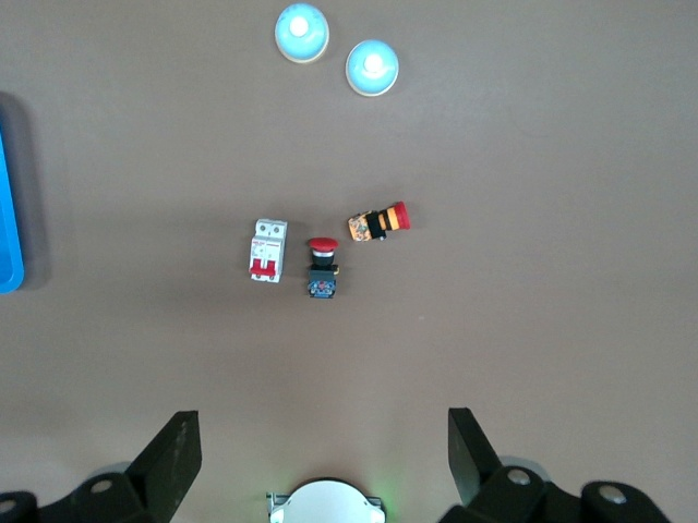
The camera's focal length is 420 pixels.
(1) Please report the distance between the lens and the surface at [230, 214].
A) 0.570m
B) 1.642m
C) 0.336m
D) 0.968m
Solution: A
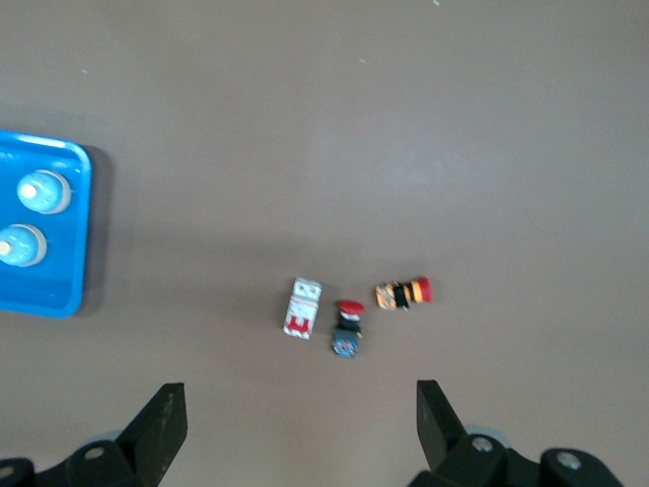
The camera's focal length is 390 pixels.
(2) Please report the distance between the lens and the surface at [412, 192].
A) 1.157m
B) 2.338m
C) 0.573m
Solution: C
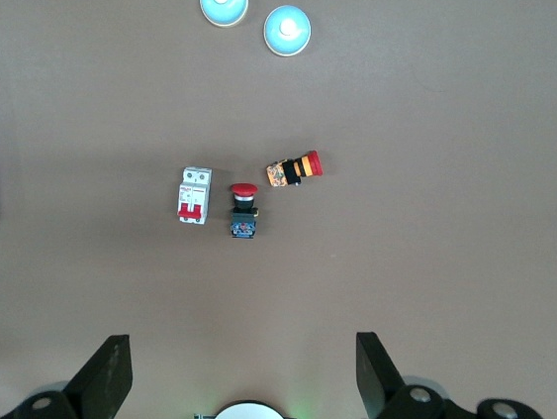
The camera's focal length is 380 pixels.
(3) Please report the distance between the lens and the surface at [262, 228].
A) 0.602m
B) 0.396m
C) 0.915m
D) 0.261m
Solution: A
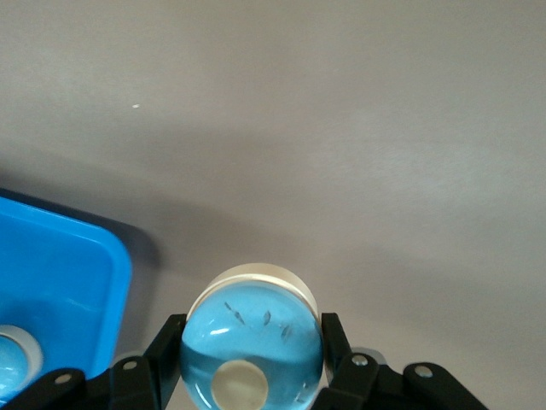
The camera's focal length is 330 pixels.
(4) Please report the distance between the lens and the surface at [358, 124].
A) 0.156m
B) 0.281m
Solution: B
